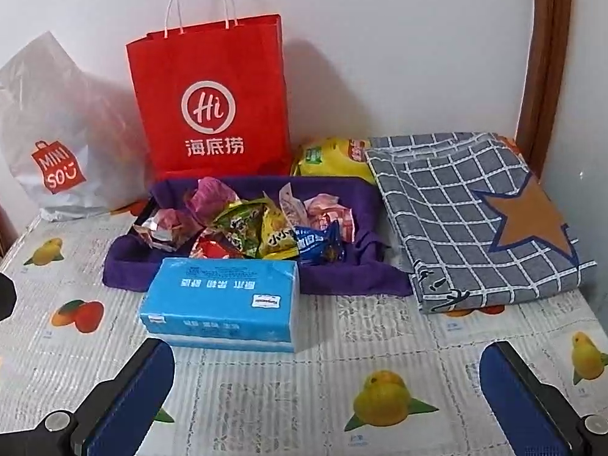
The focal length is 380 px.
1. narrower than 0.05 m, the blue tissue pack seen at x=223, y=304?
no
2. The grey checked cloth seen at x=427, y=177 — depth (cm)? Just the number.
57
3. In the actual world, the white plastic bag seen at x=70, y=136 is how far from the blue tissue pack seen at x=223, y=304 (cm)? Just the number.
38
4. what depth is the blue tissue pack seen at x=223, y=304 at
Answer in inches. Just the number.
13
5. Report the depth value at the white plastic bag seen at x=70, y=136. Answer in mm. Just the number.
457
